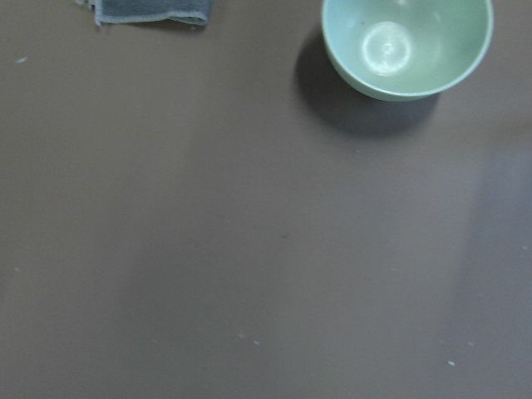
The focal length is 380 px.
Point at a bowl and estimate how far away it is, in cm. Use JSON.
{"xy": [406, 46], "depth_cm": 35.7}
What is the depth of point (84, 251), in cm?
34.1
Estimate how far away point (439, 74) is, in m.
0.336
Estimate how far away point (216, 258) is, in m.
0.340
